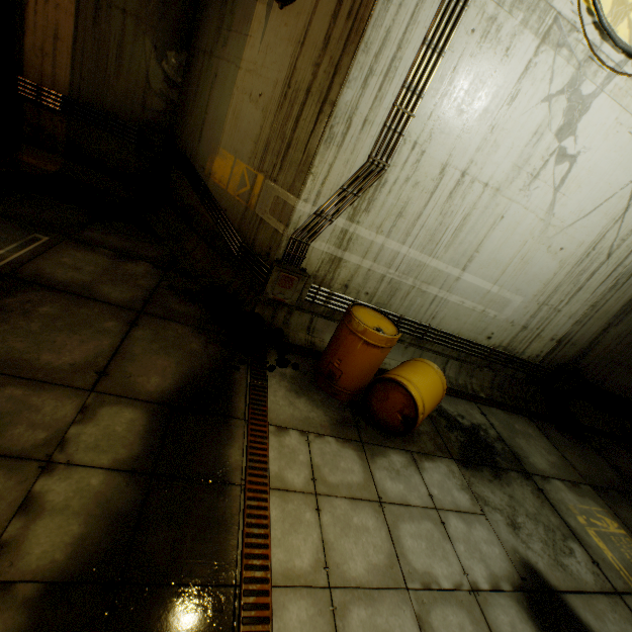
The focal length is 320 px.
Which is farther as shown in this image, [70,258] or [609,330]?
[609,330]

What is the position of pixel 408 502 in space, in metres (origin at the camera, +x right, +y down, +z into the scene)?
(1.02, 2.05, 3.55)

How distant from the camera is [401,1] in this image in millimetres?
3599

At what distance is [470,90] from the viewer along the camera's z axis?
4.13 metres

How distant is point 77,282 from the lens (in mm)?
4295

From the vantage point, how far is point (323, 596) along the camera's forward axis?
8.05 ft

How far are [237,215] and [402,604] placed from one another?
17.5ft

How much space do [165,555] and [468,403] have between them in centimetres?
551

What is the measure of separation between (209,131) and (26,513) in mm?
5936

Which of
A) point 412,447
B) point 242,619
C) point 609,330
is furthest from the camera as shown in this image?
point 609,330

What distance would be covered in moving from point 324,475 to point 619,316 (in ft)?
23.0

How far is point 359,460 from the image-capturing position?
376 centimetres

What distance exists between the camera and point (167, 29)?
598cm

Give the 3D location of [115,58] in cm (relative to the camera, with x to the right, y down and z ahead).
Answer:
(-375, -483, 608)

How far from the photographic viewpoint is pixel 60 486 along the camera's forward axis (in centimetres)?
233

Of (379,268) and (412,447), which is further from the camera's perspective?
(379,268)

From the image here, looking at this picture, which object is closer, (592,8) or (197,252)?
(592,8)

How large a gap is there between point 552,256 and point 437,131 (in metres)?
3.10

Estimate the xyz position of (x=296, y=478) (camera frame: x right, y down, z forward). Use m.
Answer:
(-0.19, 1.62, 3.21)

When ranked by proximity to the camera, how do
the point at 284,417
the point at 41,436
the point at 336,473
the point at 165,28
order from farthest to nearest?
1. the point at 165,28
2. the point at 284,417
3. the point at 336,473
4. the point at 41,436

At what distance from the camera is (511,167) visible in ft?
15.4

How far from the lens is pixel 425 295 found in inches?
222

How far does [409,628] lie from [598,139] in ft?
20.9
